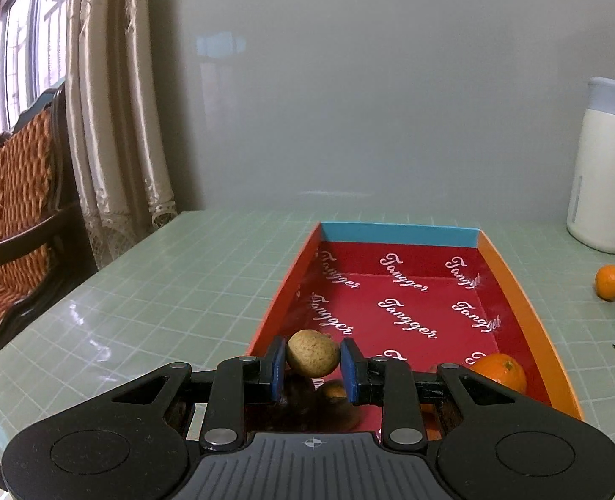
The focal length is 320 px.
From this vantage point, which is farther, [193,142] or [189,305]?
[193,142]

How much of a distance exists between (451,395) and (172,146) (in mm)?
698

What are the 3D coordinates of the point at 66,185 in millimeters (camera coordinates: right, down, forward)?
(-568, -162, 575)

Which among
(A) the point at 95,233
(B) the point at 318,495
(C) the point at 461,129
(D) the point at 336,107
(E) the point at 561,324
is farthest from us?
(A) the point at 95,233

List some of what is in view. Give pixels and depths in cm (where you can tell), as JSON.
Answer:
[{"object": "red box", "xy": [520, 303], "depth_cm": 17.9}, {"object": "orange", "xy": [499, 371], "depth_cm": 14.5}, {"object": "wooden chair", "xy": [17, 214]}, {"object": "round tan fruit", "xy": [312, 352], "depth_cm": 12.8}]

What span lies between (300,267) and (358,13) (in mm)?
455

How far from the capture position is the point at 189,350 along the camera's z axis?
0.778 feet

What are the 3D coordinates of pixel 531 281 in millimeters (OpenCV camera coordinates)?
(252, 32, 289)

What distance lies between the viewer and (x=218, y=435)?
5.8 cm

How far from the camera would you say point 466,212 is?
1.632ft

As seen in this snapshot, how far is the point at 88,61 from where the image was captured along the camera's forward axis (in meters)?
0.420

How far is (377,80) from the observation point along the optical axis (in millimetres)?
459

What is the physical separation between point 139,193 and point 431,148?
0.574m

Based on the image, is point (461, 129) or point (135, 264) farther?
point (461, 129)

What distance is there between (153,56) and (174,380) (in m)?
0.730

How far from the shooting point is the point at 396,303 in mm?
277

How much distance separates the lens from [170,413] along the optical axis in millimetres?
67

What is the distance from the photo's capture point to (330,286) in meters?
0.310
